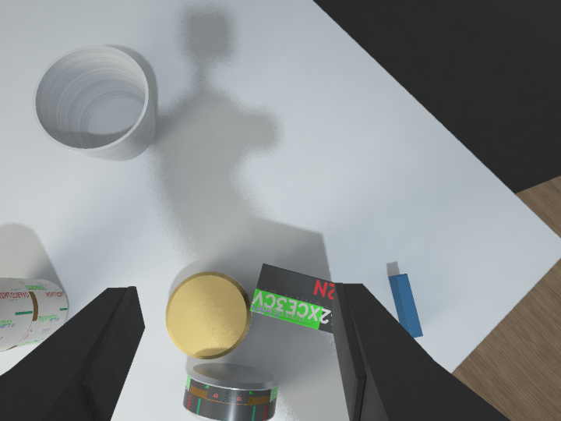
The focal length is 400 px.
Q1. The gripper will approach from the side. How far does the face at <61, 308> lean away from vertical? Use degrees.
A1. 0°

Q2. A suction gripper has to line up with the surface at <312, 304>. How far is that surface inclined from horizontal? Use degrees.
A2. 0°

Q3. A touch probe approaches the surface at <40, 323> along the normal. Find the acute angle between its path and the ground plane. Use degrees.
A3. 0°

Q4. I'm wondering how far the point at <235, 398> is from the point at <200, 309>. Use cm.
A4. 9.5 centimeters

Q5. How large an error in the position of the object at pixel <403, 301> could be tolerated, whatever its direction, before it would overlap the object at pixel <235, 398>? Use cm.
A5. 13.8 centimeters

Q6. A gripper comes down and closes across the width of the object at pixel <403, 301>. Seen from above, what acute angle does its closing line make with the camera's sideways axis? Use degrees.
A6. 15°

